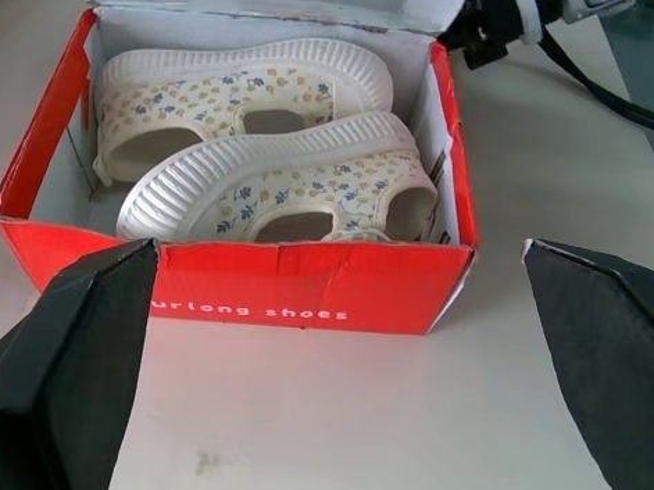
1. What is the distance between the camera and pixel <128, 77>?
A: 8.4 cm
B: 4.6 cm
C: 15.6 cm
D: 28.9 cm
D
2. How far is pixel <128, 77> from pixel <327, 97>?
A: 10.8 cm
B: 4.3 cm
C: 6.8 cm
A
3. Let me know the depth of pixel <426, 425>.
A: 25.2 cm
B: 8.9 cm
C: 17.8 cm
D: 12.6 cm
A
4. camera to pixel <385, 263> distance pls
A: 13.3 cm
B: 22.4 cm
B
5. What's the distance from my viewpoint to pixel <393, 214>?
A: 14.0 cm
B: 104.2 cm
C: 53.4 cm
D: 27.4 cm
D
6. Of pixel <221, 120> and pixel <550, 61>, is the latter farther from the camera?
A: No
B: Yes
B
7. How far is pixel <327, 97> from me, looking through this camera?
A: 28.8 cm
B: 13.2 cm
A
